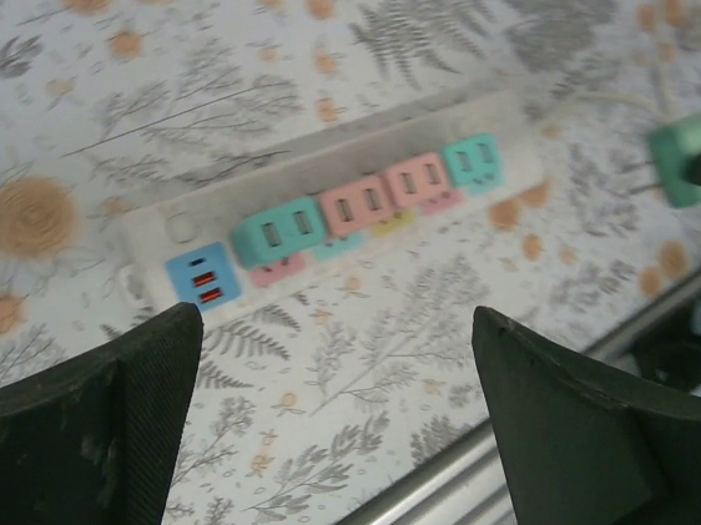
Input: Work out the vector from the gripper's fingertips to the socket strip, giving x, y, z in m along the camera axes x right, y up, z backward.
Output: [-0.082, 0.033, -0.126]
